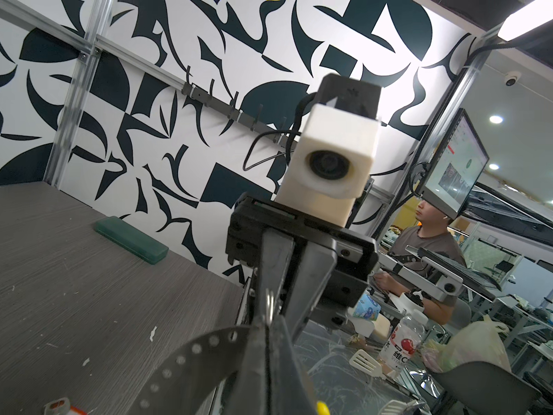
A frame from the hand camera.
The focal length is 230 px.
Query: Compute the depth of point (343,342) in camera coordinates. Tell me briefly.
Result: Roughly 74.9 centimetres.
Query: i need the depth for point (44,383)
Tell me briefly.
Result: Close to 31.2 centimetres.
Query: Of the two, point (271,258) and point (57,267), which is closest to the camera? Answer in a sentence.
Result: It looks like point (271,258) is nearer.
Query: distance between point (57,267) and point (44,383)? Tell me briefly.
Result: Just about 23.4 centimetres.
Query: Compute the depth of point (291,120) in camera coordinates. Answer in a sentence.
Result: It's about 70.8 centimetres away.
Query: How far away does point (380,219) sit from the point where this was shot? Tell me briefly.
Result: 75.4 centimetres, roughly.
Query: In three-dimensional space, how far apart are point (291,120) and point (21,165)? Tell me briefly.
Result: Straight line: 80.2 centimetres.
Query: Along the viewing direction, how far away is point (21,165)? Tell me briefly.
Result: Roughly 63.6 centimetres.
